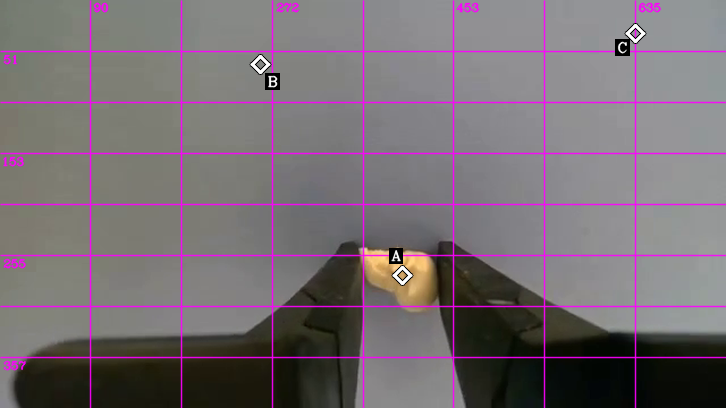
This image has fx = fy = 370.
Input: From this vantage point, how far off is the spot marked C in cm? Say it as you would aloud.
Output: Ten centimetres.
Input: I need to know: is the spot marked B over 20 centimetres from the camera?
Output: No.
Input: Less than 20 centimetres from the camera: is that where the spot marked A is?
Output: Yes.
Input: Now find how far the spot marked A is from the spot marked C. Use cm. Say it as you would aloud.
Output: Nine centimetres.
